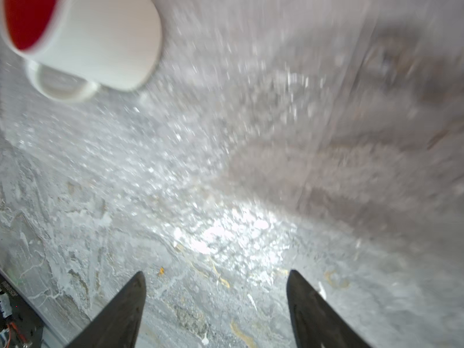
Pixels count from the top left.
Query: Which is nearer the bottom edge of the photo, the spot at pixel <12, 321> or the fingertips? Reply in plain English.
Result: The spot at pixel <12, 321> is closer to the bottom edge than the fingertips.
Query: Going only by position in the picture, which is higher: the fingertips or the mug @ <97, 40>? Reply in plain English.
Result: The mug @ <97, 40> is higher in the picture.
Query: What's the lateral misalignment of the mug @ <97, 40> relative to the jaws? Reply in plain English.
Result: Best guess: 0.085 m to the left.
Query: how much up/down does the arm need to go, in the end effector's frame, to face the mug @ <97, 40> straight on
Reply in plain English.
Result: I'd say 0.103 m up.
